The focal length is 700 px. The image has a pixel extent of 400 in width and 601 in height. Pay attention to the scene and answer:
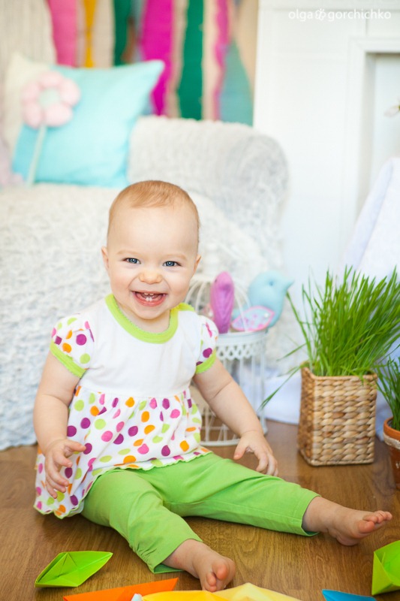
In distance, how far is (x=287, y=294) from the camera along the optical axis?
1508 mm

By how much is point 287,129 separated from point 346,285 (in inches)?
35.4

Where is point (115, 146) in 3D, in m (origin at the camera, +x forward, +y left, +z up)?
(1.99, 0.24, 0.44)

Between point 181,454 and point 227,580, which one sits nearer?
point 227,580

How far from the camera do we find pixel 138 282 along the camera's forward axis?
1.07 metres

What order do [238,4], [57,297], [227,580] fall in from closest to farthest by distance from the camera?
[227,580], [57,297], [238,4]

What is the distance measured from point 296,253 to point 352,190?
0.25 meters

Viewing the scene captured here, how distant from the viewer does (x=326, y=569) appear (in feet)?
3.13

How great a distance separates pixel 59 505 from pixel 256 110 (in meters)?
1.42

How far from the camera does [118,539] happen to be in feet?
3.45

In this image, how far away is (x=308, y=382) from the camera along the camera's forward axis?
54.6 inches

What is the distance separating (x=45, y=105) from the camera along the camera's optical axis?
1969mm

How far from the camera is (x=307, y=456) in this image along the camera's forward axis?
139cm

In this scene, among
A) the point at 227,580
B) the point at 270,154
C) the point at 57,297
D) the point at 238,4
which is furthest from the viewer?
the point at 238,4

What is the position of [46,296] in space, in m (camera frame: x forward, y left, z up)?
(1.45, 0.32, 0.01)

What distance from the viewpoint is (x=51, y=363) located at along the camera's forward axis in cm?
110

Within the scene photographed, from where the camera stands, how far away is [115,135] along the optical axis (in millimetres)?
1992

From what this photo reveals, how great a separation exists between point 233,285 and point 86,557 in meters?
0.70

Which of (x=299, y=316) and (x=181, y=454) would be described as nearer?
(x=181, y=454)

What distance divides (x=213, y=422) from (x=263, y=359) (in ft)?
0.62

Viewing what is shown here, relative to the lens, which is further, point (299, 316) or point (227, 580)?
point (299, 316)

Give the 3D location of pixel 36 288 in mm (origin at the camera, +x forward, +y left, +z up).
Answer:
(1444, 339, 24)

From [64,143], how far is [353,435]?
116 centimetres
